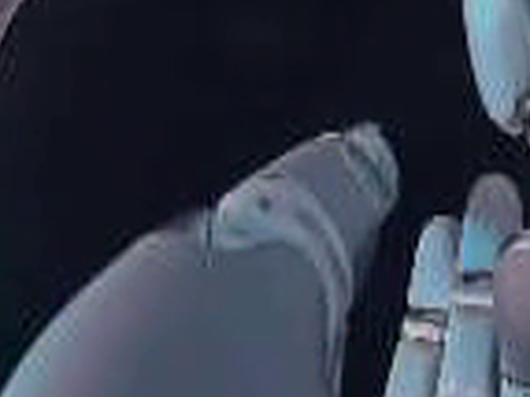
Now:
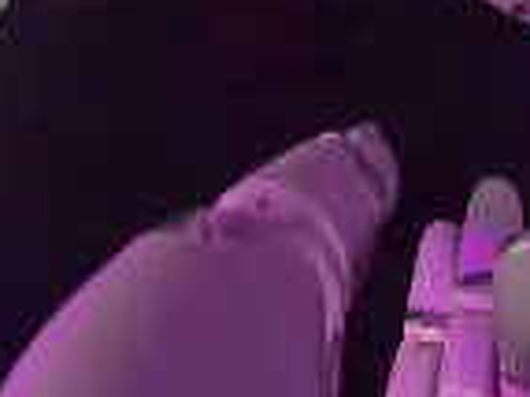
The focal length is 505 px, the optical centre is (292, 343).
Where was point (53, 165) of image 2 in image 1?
[72, 161]
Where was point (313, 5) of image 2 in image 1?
[331, 8]
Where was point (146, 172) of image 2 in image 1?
[164, 171]
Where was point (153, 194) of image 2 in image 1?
[171, 193]
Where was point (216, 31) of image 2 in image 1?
[235, 32]
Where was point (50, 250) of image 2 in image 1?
[67, 246]
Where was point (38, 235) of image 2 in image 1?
[56, 231]
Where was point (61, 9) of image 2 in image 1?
[79, 6]
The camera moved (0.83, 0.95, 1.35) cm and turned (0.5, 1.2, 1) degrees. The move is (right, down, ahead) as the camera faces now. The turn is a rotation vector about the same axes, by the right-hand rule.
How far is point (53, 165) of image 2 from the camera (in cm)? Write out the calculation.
Same point in image 1: (72, 161)
Lens distortion: too large to triangulate
Depth by eye ≈ 109.7 cm
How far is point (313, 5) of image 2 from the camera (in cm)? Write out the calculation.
Same point in image 1: (331, 8)
Lens distortion: too large to triangulate
Depth by eye ≈ 103.2 cm
